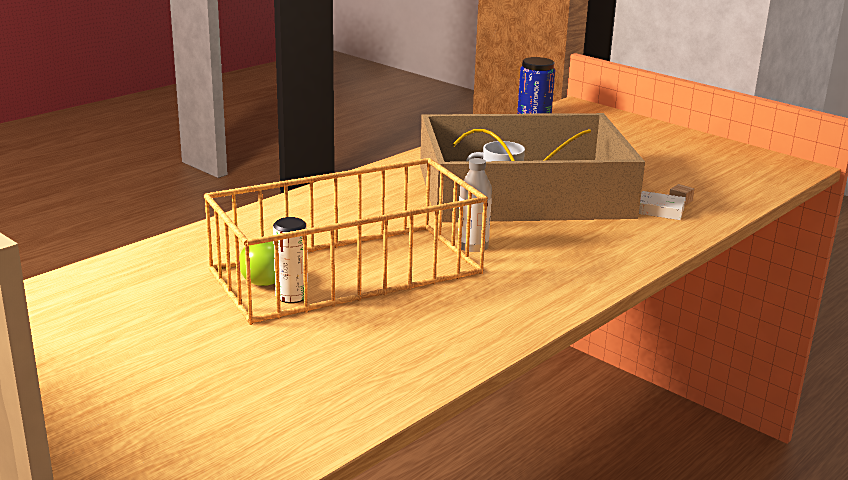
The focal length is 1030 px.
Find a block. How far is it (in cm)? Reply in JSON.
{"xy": [683, 192], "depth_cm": 209.1}
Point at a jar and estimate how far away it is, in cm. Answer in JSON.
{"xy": [536, 86], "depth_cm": 252.4}
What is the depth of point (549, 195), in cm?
199.1
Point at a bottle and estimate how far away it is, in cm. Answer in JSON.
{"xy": [476, 210], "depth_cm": 184.0}
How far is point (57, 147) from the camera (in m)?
4.437
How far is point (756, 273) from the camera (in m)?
2.547
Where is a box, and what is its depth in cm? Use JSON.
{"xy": [661, 205], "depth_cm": 203.7}
